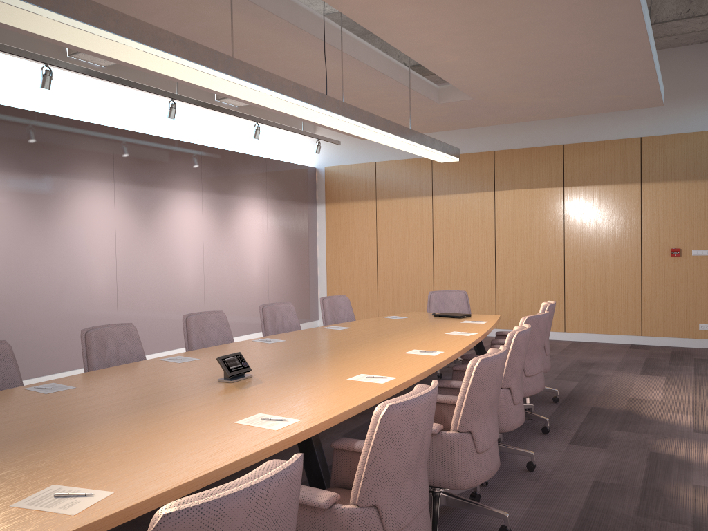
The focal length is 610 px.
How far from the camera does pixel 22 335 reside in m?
6.58

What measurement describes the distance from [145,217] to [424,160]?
484 cm

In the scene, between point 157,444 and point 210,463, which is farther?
point 157,444

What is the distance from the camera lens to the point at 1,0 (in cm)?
223

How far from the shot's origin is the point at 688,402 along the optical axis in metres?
5.69

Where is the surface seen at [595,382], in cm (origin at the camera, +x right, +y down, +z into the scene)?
(261, 126, 662)

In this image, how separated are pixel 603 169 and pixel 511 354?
6.38 m

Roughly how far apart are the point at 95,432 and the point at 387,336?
291cm

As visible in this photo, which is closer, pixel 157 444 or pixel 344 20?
pixel 157 444

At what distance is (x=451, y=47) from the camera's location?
496cm

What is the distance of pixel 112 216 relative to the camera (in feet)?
24.9

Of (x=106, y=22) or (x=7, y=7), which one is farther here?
(x=106, y=22)

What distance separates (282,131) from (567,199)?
5168 millimetres

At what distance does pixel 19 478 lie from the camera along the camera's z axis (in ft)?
6.53

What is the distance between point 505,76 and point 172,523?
5441mm

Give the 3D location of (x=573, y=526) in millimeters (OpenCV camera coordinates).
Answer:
(1154, 1372, 3224)

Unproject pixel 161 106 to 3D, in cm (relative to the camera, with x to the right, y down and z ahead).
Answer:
(-274, -227, 873)

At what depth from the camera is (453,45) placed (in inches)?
193

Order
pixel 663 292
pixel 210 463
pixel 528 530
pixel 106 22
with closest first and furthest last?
pixel 210 463 → pixel 106 22 → pixel 528 530 → pixel 663 292

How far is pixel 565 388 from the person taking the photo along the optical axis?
6324 mm

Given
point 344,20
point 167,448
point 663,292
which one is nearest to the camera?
point 167,448

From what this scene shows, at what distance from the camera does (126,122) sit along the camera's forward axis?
26.9ft

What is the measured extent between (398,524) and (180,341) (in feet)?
22.8
